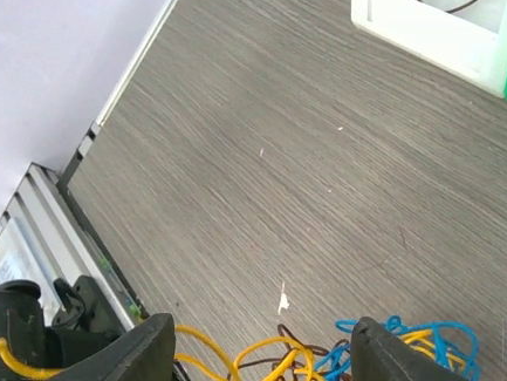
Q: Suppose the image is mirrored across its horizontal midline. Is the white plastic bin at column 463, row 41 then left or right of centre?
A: Right.
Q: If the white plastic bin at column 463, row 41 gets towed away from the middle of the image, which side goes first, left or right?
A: Right.
